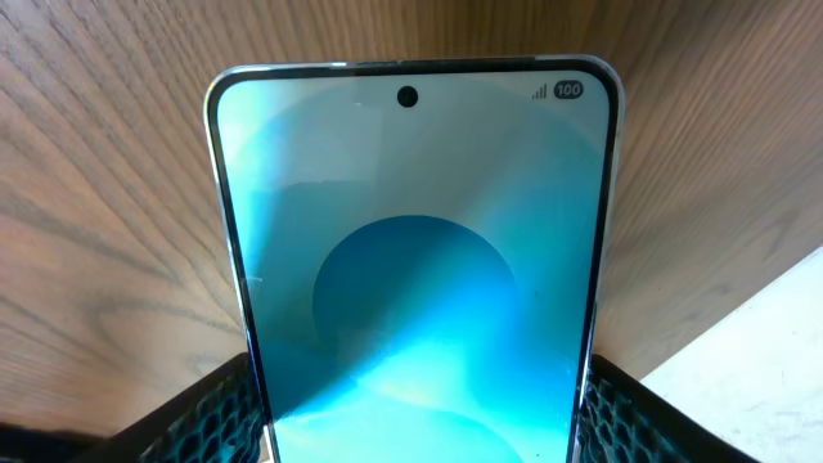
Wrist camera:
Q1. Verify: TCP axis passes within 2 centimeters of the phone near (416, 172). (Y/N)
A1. N

